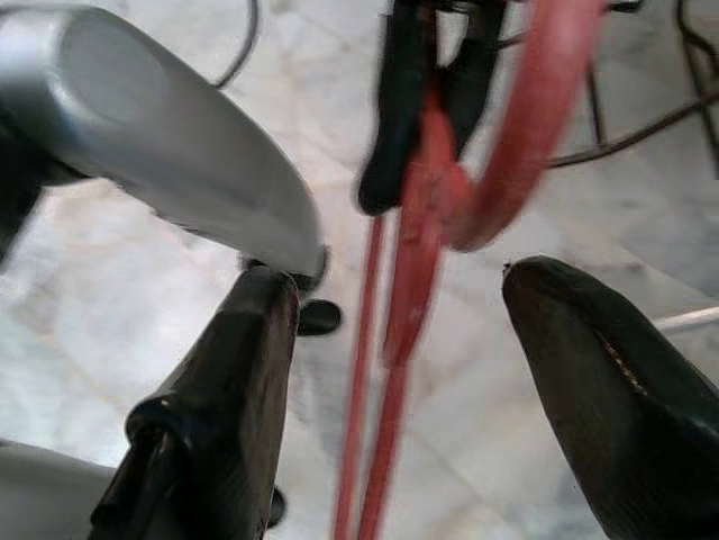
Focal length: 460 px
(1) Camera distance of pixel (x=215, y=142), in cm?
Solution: Estimated at 29.3 cm.
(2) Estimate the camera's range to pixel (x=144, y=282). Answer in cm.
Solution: 87.5 cm, roughly.
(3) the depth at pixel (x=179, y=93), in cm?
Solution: Estimated at 27.5 cm.
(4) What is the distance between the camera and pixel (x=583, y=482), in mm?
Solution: I'd say 72 mm.
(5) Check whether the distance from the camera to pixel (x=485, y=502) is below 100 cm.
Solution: Yes
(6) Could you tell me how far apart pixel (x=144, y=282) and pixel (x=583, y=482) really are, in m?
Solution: Best guess: 0.925 m.
